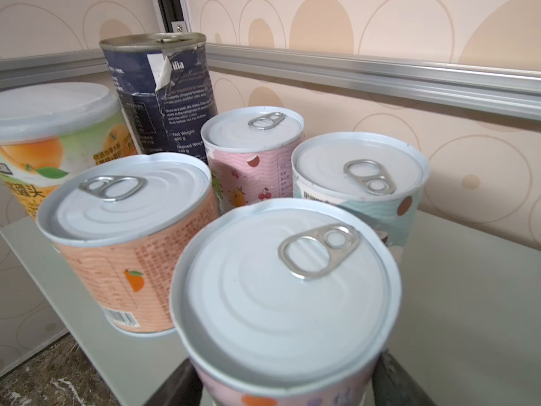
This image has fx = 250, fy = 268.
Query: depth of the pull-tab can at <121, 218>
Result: 11 centimetres
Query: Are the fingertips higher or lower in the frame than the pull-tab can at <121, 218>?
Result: Lower
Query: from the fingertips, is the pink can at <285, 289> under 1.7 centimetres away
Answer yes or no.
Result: No
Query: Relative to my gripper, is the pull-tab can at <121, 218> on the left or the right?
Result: Left
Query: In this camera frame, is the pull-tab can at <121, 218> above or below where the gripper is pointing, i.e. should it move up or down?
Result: Up
